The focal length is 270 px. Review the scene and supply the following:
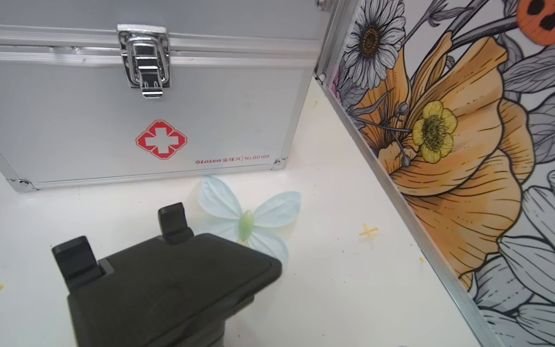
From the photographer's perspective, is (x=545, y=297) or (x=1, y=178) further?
(x=545, y=297)

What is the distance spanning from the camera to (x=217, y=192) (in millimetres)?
265

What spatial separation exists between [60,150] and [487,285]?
16.87 inches

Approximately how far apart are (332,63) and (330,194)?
0.319 metres

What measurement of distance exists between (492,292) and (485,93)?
0.631 feet

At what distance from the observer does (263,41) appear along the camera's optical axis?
0.204 metres

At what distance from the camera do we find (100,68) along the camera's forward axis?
180 mm

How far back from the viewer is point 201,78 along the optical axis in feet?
0.679

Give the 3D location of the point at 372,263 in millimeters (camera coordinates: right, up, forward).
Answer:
(88, -79, 256)

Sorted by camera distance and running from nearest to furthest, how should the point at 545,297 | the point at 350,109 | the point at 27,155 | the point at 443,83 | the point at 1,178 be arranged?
the point at 27,155 → the point at 1,178 → the point at 545,297 → the point at 443,83 → the point at 350,109

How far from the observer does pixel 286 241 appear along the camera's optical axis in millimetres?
249

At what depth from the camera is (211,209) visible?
25.2cm

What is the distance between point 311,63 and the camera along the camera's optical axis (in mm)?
231

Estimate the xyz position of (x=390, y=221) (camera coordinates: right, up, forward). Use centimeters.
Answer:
(11.7, -4.8, 29.4)

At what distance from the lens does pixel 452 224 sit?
0.335 metres

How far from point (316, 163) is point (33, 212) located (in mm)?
276

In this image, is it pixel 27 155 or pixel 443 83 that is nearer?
pixel 27 155

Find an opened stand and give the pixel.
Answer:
[169,286]
